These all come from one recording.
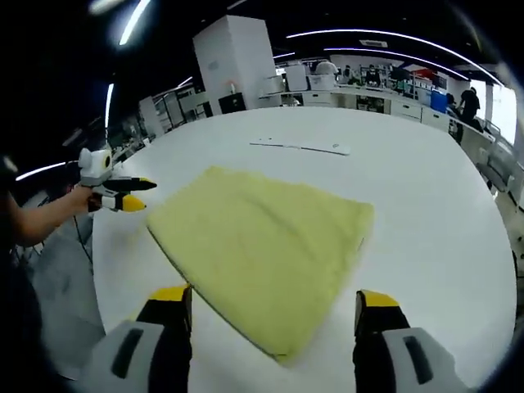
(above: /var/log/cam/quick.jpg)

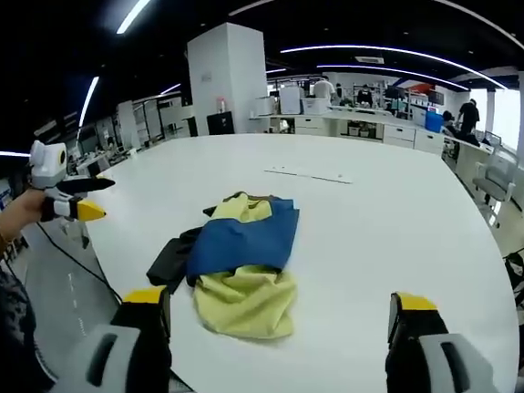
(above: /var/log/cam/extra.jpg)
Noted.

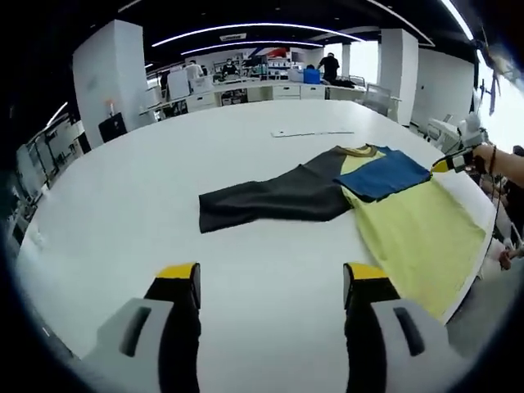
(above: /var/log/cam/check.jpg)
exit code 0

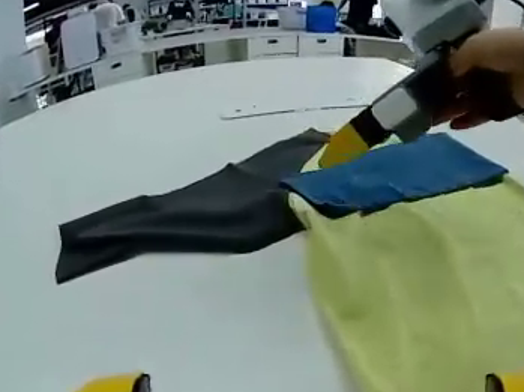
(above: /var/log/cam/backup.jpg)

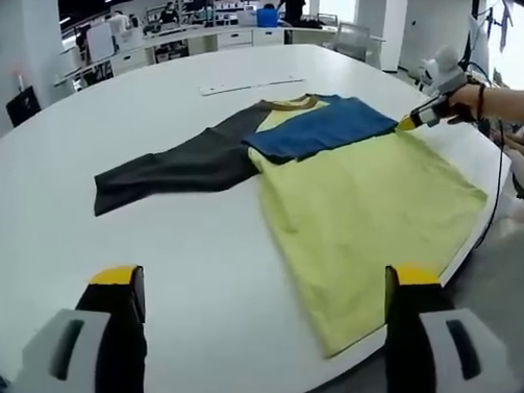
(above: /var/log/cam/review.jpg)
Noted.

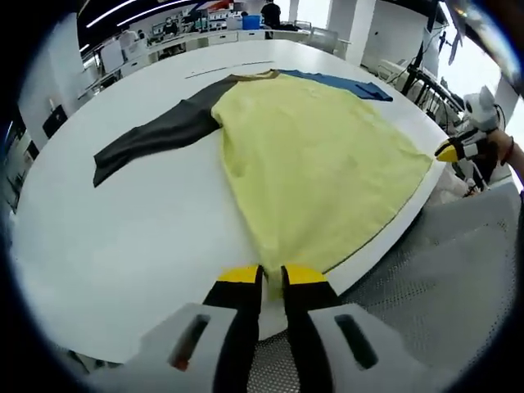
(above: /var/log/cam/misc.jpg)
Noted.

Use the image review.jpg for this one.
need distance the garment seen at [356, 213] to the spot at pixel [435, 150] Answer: About 27.3 cm.
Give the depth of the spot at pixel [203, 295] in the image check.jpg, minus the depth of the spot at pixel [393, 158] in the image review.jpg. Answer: -14.3 cm.
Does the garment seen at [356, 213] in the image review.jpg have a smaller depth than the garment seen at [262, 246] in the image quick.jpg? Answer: Nope.
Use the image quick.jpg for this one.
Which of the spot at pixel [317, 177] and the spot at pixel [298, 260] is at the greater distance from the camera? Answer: The spot at pixel [317, 177].
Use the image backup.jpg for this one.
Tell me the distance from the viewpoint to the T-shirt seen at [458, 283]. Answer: About 21.0 cm.
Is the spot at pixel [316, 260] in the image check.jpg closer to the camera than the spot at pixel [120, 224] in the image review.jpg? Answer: Yep.
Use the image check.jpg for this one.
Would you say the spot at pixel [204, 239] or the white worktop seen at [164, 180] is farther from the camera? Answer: The white worktop seen at [164, 180].
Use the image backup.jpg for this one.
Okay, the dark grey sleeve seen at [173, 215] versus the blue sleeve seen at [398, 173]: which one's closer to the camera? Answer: The dark grey sleeve.
